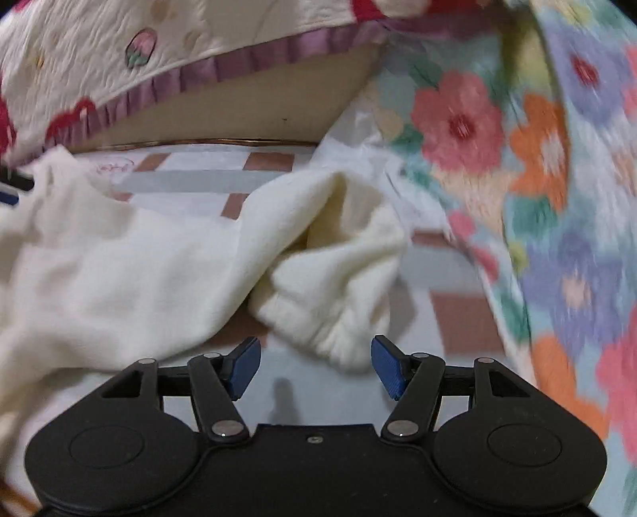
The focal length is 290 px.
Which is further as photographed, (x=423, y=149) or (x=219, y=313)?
(x=423, y=149)

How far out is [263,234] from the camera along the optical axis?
0.19 metres

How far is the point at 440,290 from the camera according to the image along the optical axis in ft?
0.77

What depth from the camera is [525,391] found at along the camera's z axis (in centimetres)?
6.3

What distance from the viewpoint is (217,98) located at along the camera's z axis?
1.344 feet

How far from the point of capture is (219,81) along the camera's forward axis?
15.32 inches

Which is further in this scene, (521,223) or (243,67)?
(243,67)

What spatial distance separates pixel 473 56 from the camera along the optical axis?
11.61 inches

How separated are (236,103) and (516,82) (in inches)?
17.37

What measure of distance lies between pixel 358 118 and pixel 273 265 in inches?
13.60

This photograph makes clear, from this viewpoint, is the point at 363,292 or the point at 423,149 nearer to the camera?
the point at 363,292

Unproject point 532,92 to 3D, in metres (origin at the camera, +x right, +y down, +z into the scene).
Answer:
(0.302, -0.250, 0.265)

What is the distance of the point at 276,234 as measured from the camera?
191 mm

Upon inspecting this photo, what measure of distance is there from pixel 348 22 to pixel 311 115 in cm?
17.4

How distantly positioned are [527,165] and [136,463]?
1.457ft

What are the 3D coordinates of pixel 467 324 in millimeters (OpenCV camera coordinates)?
(119, 40, 205)

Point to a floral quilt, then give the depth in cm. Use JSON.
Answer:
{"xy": [557, 198], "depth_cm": 25.1}

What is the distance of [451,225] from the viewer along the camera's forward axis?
29.6 centimetres

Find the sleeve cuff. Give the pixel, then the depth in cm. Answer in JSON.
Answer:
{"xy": [327, 310], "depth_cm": 18.1}
